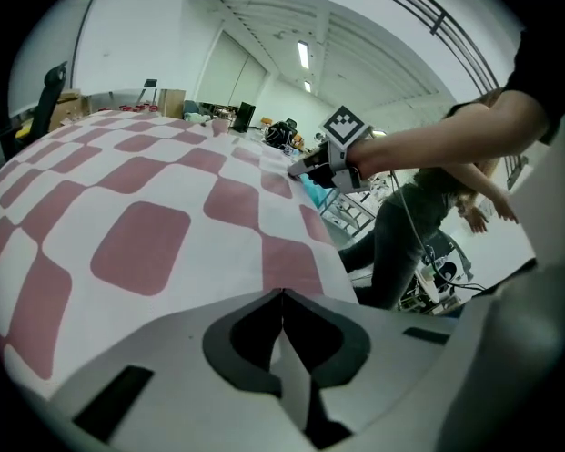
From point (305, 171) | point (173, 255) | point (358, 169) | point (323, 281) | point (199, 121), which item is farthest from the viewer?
point (199, 121)

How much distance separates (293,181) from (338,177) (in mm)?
102

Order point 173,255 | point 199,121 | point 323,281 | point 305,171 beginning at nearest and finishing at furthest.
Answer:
point 173,255 < point 323,281 < point 305,171 < point 199,121

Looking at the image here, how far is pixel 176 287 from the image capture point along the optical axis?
80 millimetres

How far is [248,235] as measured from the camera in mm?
144

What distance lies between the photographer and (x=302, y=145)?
565.6 cm

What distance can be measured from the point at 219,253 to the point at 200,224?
0.123 feet

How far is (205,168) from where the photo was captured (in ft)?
0.62

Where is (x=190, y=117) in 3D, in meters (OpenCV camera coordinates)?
(-1.744, -2.061, 1.882)

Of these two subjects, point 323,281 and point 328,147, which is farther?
point 328,147

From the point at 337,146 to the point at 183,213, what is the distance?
0.25m

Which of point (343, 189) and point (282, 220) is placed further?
point (343, 189)

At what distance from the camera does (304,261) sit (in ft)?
0.51

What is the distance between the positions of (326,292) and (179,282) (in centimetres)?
14.4

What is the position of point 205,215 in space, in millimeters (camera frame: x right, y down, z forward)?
(-82, -11, 134)

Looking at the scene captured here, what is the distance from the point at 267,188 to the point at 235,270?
0.518 ft

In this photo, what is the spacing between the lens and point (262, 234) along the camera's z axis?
0.15 meters

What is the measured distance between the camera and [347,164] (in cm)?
22.7

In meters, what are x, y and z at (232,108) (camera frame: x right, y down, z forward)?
(-1.703, -3.989, 3.653)

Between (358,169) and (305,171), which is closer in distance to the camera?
(358,169)

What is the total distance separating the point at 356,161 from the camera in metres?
0.22

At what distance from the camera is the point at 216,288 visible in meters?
0.10

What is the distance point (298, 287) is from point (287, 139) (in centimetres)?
174.0
